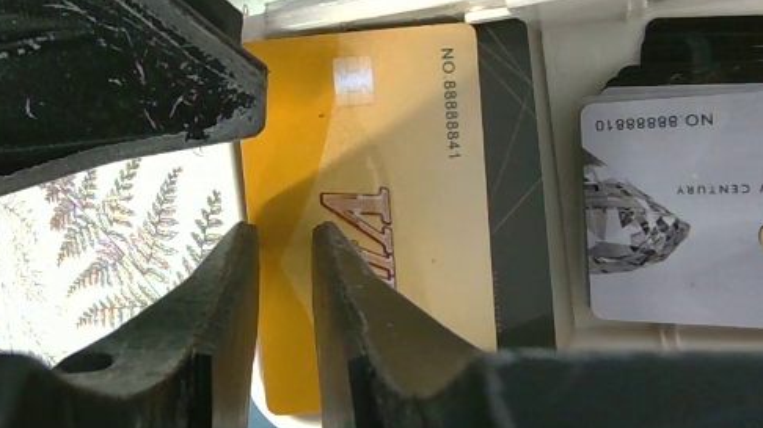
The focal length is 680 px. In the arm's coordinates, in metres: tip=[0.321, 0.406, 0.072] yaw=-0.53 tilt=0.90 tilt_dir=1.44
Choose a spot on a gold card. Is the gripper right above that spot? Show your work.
Gold card: pixel (366, 152)
Where the gripper would land: (289, 233)
Offset right in the image: about 0.015 m
Offset up in the image: about 0.018 m
Image right, in the arm's axes = (cos(yaw), sin(yaw)) = (cos(-0.53), sin(-0.53)) = (0.863, -0.506)
Image up, in the arm's axes = (-sin(yaw), cos(yaw)) = (0.506, 0.863)
Move = offset right * image right + offset up * image up = 0.015 * (0.863, -0.506) + 0.018 * (0.506, 0.863) = (0.022, 0.008) m
Goal = tip + move = (0.321, 0.406) + (0.022, 0.008) = (0.343, 0.414) m
Length of the move = sqrt(0.022^2 + 0.008^2) = 0.023 m
Lined up (within 0.02 m)? 0.023 >= 0.02, so no
